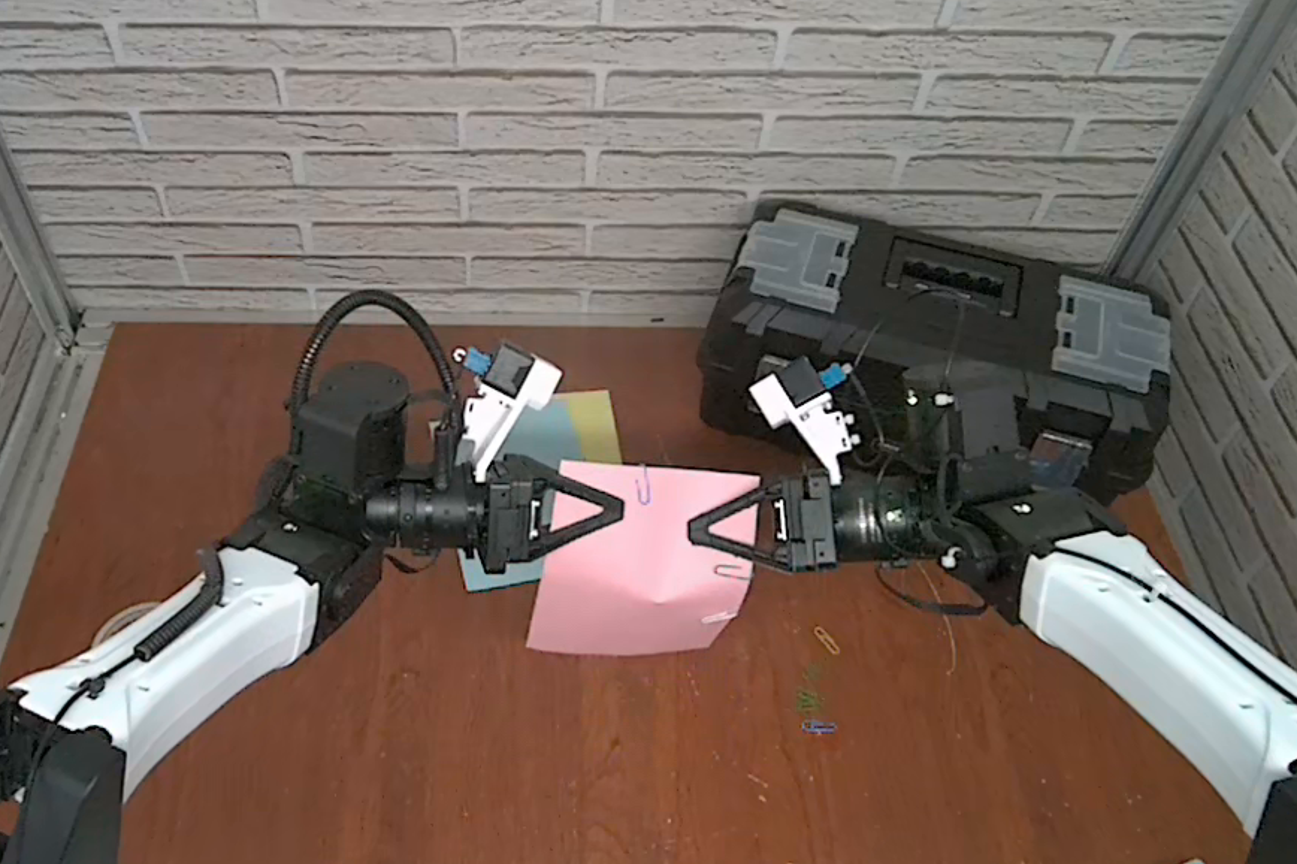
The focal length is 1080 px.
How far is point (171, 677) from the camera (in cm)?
51.9
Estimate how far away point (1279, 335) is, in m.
0.971
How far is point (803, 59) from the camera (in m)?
1.023
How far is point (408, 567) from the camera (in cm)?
75.0
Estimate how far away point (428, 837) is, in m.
0.870
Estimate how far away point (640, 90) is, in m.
1.052
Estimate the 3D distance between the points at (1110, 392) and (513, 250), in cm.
60.6
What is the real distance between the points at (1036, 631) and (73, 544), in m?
0.845
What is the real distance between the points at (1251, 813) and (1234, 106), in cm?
79.8
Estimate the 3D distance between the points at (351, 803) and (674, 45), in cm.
73.1
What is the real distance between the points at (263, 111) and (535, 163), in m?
0.276
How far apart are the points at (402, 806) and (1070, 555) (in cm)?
55.2
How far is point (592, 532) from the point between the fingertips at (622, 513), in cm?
2.5
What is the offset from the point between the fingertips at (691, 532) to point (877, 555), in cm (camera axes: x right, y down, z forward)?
11.6, 1.0, -5.4
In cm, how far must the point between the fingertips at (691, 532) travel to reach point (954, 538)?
18.8
